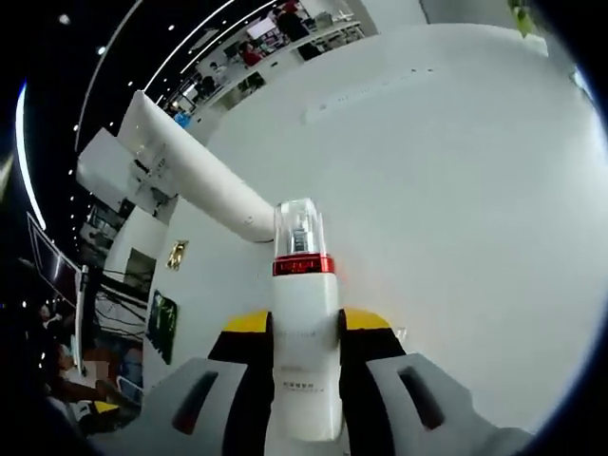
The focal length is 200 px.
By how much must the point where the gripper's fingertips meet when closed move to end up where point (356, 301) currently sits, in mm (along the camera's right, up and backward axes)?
(28, -4, -17)

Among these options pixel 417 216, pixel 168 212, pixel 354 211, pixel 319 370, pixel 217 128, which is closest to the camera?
pixel 319 370

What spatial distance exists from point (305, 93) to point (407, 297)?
46.8cm

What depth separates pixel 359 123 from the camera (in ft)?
0.809

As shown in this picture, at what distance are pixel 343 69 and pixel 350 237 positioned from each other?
460mm

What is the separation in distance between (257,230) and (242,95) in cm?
342.3

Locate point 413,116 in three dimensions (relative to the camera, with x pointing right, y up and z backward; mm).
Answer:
(137, 137, -202)

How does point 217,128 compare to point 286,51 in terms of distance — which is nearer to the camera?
point 217,128

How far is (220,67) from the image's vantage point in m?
3.811

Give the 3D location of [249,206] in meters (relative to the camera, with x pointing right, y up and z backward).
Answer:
(-0.042, 0.013, -0.144)

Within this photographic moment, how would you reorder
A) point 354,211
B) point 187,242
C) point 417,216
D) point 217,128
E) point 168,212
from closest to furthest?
point 417,216 → point 354,211 → point 187,242 → point 217,128 → point 168,212

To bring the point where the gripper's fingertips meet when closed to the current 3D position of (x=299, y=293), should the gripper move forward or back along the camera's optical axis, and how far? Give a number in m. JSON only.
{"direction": "back", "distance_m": 0.028}

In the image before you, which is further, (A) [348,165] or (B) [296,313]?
(A) [348,165]

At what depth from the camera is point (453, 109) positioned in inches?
6.83

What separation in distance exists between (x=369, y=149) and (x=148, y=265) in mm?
2201

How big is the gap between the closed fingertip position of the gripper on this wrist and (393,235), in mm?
81

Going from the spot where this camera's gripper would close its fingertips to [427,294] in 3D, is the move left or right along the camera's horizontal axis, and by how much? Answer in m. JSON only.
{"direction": "right", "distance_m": 0.076}

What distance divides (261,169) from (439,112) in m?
0.279

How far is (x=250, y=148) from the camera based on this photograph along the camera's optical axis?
0.388m

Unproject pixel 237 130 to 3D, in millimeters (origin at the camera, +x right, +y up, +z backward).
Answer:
(-203, 278, -525)

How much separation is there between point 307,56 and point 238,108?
10.895 feet

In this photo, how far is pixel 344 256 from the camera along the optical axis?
16.9cm

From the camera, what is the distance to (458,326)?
94 mm

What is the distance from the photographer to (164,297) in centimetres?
29.5

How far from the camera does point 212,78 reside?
3963 mm

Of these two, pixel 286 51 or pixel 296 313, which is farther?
pixel 286 51

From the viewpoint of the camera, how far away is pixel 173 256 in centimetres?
35.9
